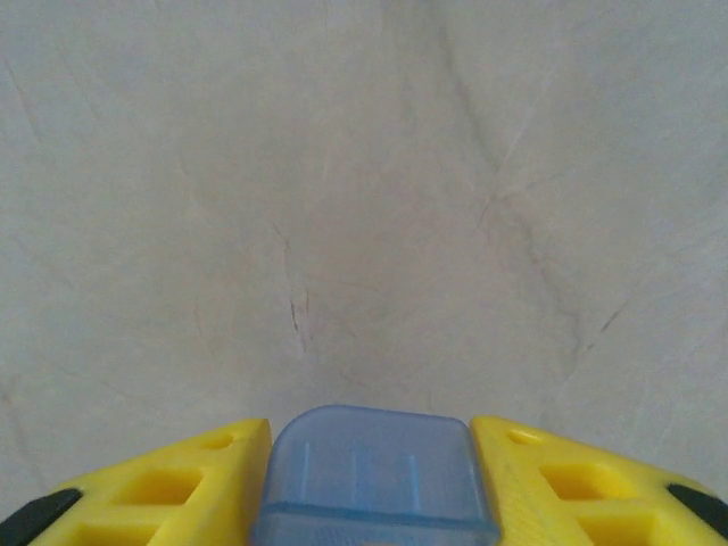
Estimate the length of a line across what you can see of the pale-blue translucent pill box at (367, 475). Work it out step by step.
Actual span: about 3.8 cm
Opposite edges: (266, 475), (481, 475)
Span in pixels = 481 - 266 = 215 px
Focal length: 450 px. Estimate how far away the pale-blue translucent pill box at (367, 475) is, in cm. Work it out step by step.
Depth = focal length * actual span / span in pixels = 450 * 3.8 / 215 = 8.0 cm
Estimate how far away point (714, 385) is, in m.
0.18
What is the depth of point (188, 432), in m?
0.14
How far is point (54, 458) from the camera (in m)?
0.13
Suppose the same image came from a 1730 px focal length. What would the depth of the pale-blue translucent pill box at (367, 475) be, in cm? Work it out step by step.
Depth = focal length * actual span / span in pixels = 1730 * 3.8 / 215 = 30.6 cm
